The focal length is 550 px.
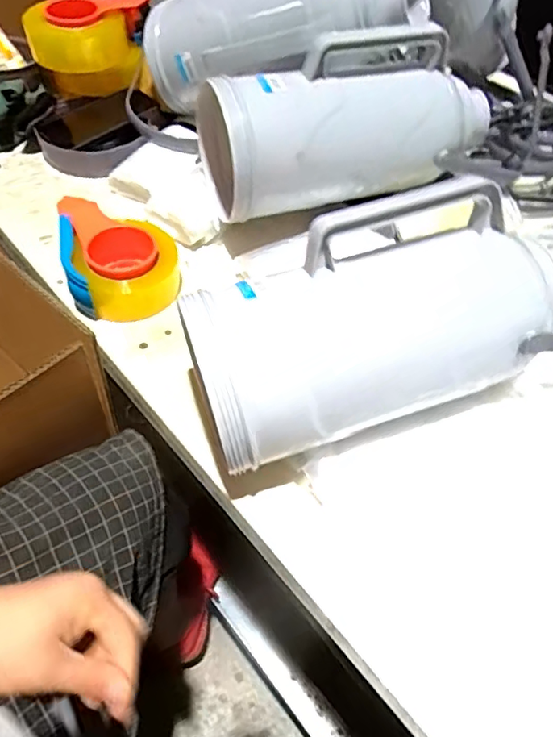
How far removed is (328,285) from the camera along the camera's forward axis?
0.444 m

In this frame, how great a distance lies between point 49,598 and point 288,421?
0.212 m

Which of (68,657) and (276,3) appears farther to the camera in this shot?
(276,3)

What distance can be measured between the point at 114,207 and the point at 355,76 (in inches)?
14.44

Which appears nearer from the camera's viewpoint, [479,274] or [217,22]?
[479,274]

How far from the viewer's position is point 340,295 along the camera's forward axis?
44.6 centimetres

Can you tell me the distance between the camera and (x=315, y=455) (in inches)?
19.04

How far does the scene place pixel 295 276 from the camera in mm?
446

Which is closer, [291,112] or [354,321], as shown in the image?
[354,321]

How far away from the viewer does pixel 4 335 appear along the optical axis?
0.949 meters

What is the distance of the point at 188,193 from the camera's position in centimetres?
70.7

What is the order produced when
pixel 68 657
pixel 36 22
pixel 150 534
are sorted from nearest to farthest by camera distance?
1. pixel 68 657
2. pixel 150 534
3. pixel 36 22

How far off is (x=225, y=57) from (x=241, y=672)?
3.142 feet

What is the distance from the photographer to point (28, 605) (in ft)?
1.090

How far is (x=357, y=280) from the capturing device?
17.74 inches

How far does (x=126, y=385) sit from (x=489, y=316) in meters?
0.360

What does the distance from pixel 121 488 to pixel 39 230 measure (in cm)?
38.7

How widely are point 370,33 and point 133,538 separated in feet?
1.919

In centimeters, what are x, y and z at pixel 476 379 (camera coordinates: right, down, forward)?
(17.6, 1.0, 48.1)

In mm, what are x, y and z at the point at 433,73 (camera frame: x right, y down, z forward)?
(183, -344, 638)

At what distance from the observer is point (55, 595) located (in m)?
0.342

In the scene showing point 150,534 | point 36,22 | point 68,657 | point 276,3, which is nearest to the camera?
point 68,657

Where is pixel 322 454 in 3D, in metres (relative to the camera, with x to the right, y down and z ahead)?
(0.041, 0.076, 0.484)
